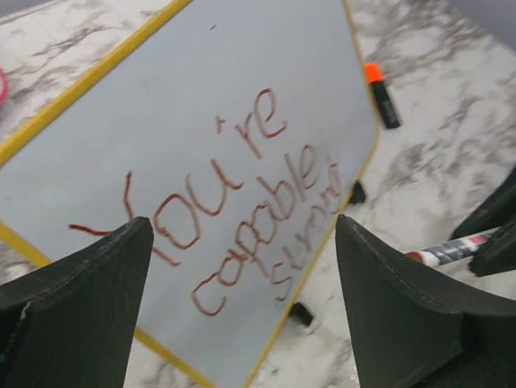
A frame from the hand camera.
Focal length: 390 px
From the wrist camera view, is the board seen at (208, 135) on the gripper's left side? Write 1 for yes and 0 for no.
1
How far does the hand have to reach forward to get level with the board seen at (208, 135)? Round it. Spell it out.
eleven centimetres
